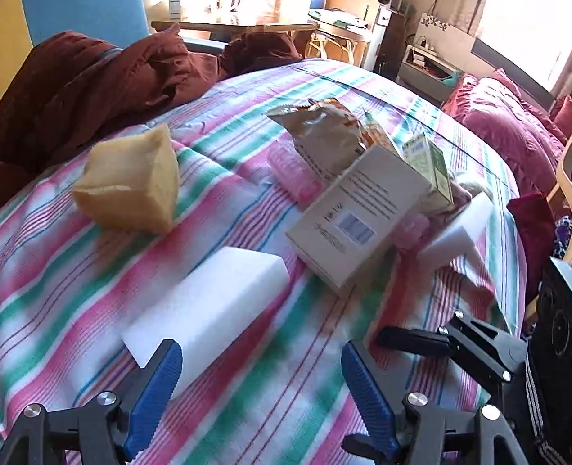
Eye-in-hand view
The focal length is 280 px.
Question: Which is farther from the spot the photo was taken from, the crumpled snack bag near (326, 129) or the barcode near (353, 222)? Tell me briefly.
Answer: the crumpled snack bag

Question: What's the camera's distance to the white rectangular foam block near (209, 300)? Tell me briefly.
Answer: Maybe 15.4 centimeters.

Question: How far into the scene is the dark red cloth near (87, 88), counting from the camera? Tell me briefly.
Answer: I'd estimate 20.6 centimeters.

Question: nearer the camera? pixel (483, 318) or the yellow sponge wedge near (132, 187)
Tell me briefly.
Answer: That's the yellow sponge wedge near (132, 187).

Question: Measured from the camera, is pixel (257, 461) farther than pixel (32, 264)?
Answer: no

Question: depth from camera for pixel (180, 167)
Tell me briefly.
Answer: Roughly 26.0 centimeters from the viewpoint.

